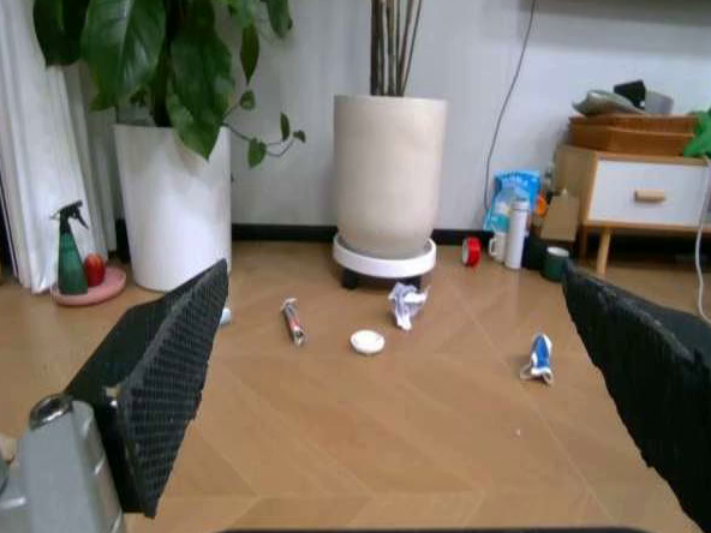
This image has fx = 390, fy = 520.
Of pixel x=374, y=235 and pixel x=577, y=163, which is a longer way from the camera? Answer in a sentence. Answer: Looking at pixel x=374, y=235 and pixel x=577, y=163, the one further back is pixel x=577, y=163.
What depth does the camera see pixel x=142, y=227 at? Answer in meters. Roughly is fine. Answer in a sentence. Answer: Measured from the camera, pixel x=142, y=227 is 1.3 meters away.
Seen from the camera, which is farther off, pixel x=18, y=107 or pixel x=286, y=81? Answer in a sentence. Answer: For pixel x=18, y=107 versus pixel x=286, y=81, the deeper object is pixel x=286, y=81.
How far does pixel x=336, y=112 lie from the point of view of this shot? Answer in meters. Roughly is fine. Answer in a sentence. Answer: From the look of it, pixel x=336, y=112 is 1.3 meters from the camera.
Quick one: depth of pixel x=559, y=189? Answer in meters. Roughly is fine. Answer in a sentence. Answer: Measured from the camera, pixel x=559, y=189 is 1.7 meters away.
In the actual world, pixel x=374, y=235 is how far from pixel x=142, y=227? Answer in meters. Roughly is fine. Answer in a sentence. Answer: The 3D distance between pixel x=374, y=235 and pixel x=142, y=227 comes to 0.8 meters.
